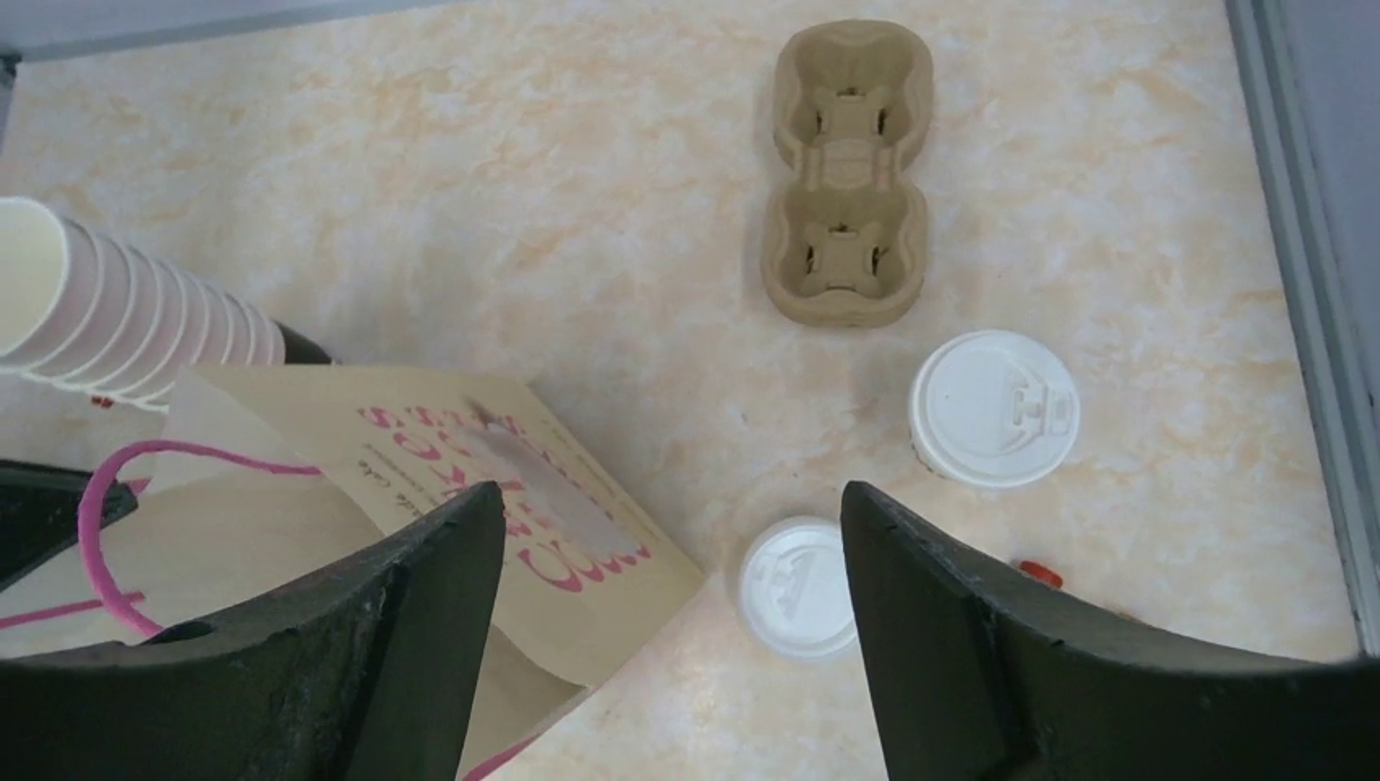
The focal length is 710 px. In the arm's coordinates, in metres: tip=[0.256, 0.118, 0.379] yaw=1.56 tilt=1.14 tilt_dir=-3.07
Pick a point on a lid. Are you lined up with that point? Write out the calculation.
Lid: pixel (793, 584)
Going straight down, the gripper lands at: (767, 553)
Gap right in the image ≈ 0.016 m
Gap up in the image ≈ -0.020 m
Image right, in the arm's axes = (cos(yaw), sin(yaw)) = (cos(1.56), sin(1.56)) = (0.011, 1.000)
Image up, in the arm's axes = (-sin(yaw), cos(yaw)) = (-1.000, 0.011)
Move = gap right * image right + gap up * image up = 0.016 * (0.011, 1.000) + (-0.020) * (-1.000, 0.011) = (0.020, 0.016) m
Target = tip + move = (0.256, 0.118) + (0.020, 0.016) = (0.276, 0.134) m
Length of the move = sqrt(0.020^2 + 0.016^2) = 0.026 m
Lined up (within 0.02 m)? 0.026 >= 0.02, so no
